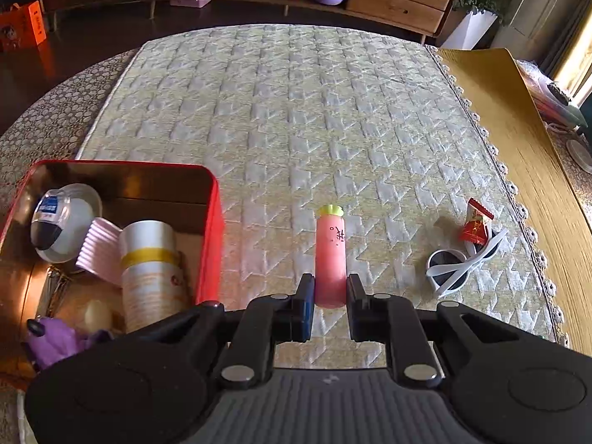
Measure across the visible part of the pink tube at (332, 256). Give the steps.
True size ~ 1.5 cm
Endpoints: (315, 256), (345, 256)
Size in pixels = 345 - 315 = 30 px
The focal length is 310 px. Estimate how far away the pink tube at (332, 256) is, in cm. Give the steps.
Depth = focal length * true size / size in pixels = 310 * 1.5 / 30 = 15.5 cm
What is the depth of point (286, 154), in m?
0.316
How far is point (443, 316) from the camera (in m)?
0.086
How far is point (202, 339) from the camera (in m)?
0.070
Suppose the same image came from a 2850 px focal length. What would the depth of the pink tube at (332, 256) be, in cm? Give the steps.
Depth = focal length * true size / size in pixels = 2850 * 1.5 / 30 = 142.5 cm
